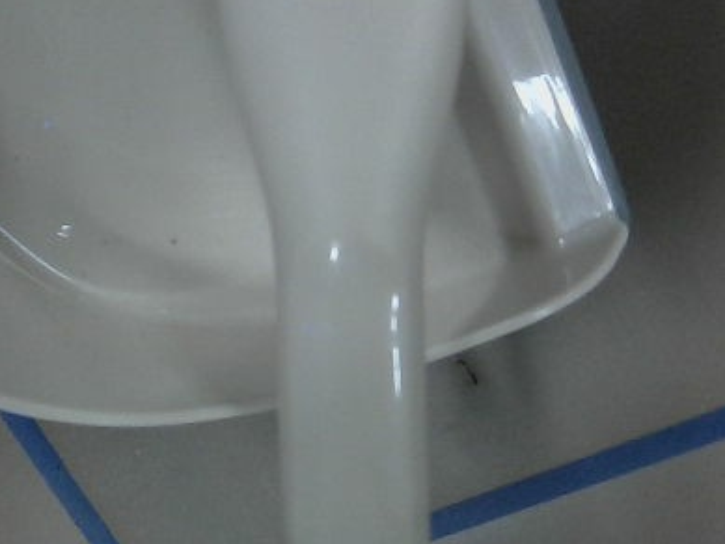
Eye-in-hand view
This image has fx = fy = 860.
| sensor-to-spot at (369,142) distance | 130 millimeters. |
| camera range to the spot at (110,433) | 269 millimeters. |
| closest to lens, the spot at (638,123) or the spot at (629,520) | The spot at (638,123). |
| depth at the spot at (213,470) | 269 millimeters. |
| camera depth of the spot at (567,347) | 244 millimeters. |
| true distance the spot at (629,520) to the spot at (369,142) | 177 millimeters. |
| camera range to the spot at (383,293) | 131 millimeters. |
